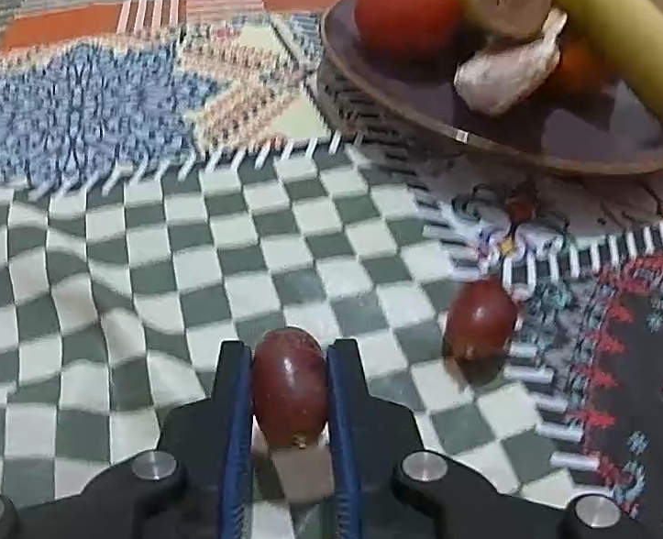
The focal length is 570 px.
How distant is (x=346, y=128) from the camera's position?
236mm

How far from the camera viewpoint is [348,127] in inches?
9.30

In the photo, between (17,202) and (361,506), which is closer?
(361,506)

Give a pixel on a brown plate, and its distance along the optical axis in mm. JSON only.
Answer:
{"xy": [557, 137], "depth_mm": 223}

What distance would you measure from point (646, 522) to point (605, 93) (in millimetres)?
210

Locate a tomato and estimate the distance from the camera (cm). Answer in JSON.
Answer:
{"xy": [405, 12], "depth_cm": 22.9}

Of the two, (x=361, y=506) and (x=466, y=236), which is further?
(x=466, y=236)

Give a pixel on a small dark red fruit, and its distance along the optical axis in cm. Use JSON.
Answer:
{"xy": [289, 385], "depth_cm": 12.2}

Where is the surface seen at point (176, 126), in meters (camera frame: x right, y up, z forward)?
(-0.067, 0.061, 0.232)

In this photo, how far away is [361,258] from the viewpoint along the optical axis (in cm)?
18.6

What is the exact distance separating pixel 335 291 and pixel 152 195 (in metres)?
0.080

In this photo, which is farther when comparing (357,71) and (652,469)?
(357,71)

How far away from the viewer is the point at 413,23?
231mm

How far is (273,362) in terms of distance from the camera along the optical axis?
12.5 cm

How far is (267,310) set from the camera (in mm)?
170

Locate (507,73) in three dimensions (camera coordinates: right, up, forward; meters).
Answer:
(0.060, 0.064, 0.174)

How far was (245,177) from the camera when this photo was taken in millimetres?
212

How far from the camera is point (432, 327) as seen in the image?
169 mm

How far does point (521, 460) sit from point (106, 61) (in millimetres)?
269

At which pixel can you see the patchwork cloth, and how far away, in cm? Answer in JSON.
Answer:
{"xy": [107, 82], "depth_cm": 25.6}

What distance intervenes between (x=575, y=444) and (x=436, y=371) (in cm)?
4.6
